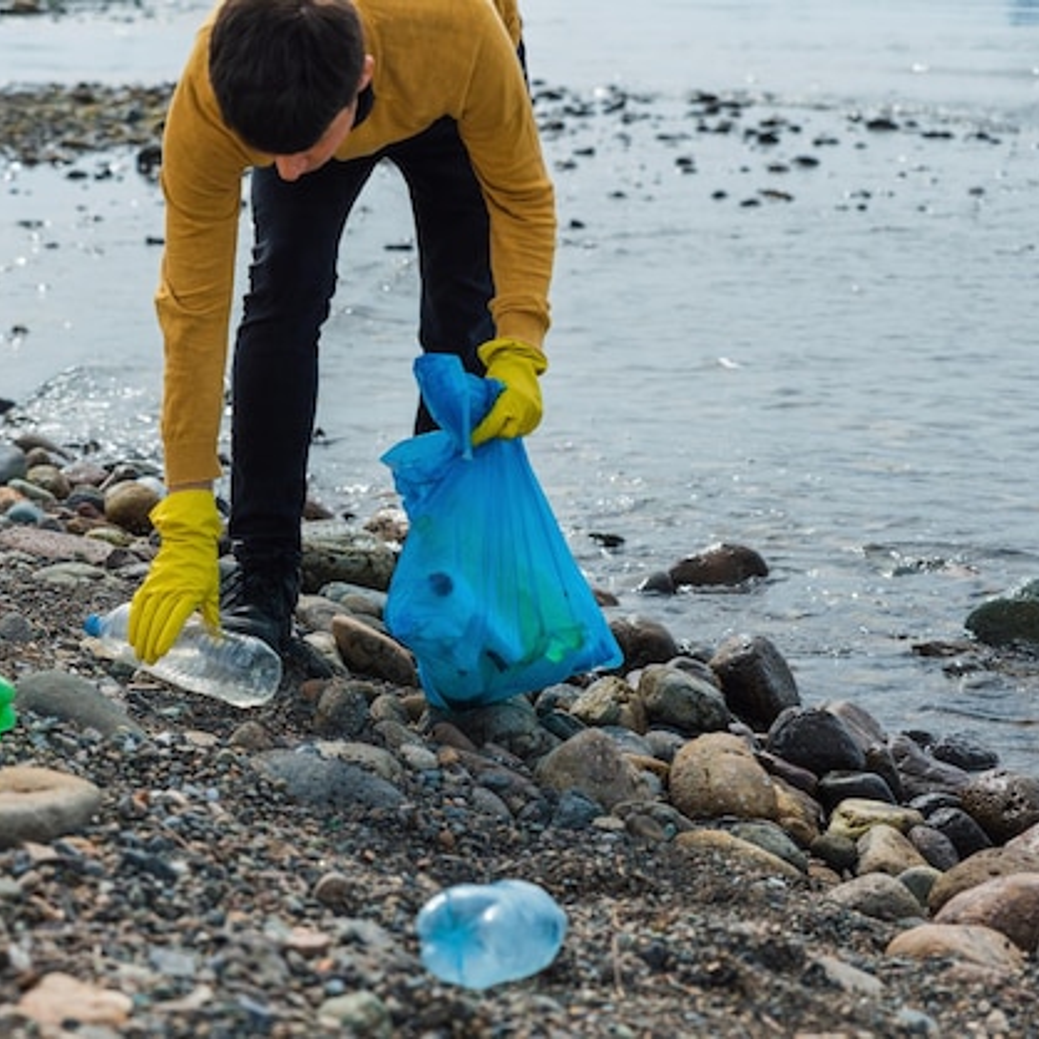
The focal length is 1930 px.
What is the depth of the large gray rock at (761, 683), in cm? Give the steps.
Edge pixels: (729, 638), (776, 719)
Physical span ≈ 25.1 cm
Span in the image = √((776 - 729)² + (719 - 638)²) = 94 px
Distance from the camera = focal length · physical span / span in the image = 1930 · 25.1 / 94 = 515.4 cm
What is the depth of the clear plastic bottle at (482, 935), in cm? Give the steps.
Edge pixels: (415, 929), (567, 929)
Physical span ≈ 22.7 cm
Span in the image = 567 - 415 = 152 px
Distance from the camera = focal length · physical span / span in the image = 1930 · 22.7 / 152 = 288.2 cm
